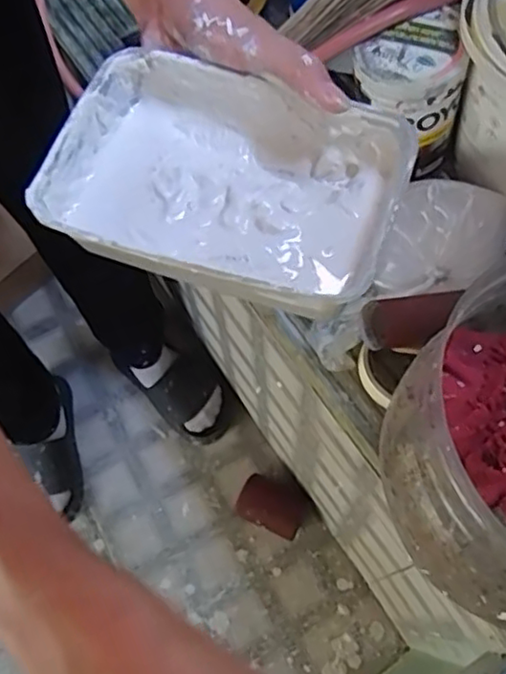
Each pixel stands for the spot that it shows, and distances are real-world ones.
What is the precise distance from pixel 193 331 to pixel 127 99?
31.86 inches

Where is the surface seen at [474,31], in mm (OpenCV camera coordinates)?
(189, -261, 536)

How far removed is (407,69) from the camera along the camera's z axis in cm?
56.4

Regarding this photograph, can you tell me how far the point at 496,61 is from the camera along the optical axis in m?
0.519

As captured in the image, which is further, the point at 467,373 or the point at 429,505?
the point at 467,373

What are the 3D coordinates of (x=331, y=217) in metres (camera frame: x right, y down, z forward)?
(0.040, -0.062, 0.326)

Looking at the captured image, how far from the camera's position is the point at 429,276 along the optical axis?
573 mm

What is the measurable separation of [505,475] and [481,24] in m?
0.374

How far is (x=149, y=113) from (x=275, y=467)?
0.841 metres

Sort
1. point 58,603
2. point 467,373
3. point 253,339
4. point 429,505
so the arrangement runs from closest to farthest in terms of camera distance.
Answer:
1. point 58,603
2. point 429,505
3. point 467,373
4. point 253,339

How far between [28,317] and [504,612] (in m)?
1.028

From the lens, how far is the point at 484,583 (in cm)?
39.6

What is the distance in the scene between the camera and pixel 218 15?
31.6cm

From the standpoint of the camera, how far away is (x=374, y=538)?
0.790 metres

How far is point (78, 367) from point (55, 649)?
3.355 ft

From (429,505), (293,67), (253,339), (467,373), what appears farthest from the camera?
(253,339)

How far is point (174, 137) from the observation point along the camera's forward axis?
0.354 metres

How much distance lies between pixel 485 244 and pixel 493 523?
0.933ft

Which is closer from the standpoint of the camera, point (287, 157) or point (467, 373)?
point (287, 157)

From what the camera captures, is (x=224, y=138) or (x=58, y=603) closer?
(x=58, y=603)

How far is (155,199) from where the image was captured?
1.084ft

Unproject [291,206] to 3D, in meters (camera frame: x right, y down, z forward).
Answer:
(0.020, -0.068, 0.328)

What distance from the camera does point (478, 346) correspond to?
0.479m
